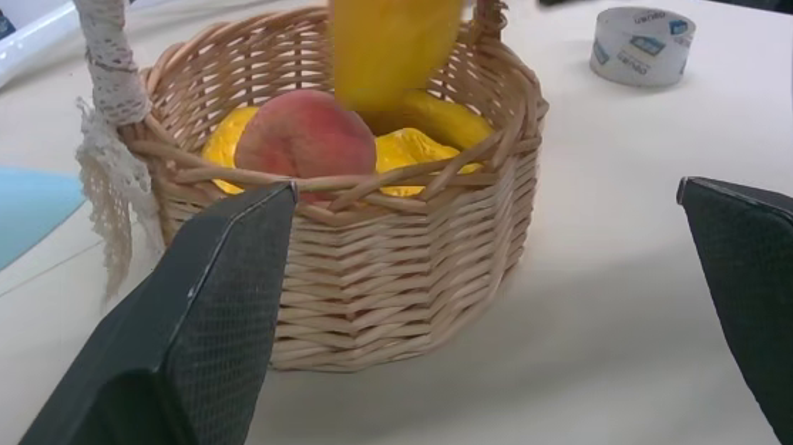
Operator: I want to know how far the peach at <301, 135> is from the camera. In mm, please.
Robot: 242 millimetres.
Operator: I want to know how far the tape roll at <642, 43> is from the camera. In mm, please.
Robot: 496 millimetres.
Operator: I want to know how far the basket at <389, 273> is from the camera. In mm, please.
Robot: 228 millimetres.
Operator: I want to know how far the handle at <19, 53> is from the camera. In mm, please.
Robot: 540 millimetres.
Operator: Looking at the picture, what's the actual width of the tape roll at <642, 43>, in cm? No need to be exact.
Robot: 8 centimetres.
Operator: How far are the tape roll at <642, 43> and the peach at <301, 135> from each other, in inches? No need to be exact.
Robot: 14 inches.
